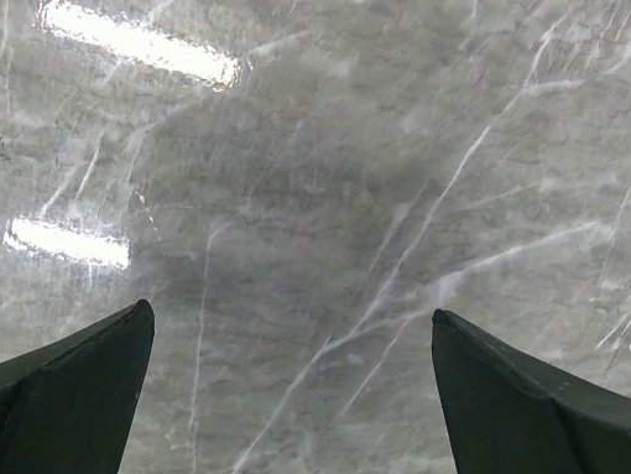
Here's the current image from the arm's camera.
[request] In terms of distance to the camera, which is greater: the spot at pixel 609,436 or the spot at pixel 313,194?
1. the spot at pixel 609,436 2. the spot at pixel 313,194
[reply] 2
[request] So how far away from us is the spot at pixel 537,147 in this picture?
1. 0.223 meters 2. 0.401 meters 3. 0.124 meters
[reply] 1
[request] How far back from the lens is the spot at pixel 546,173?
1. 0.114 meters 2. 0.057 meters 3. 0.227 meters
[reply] 3
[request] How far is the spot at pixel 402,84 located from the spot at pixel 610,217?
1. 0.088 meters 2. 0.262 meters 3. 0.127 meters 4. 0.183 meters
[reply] 3
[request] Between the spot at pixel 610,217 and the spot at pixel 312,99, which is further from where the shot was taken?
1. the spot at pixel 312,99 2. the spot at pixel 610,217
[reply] 2
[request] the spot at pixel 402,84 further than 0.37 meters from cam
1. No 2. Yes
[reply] 1
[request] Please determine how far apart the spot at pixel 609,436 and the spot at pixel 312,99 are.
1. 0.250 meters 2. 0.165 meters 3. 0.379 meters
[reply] 2
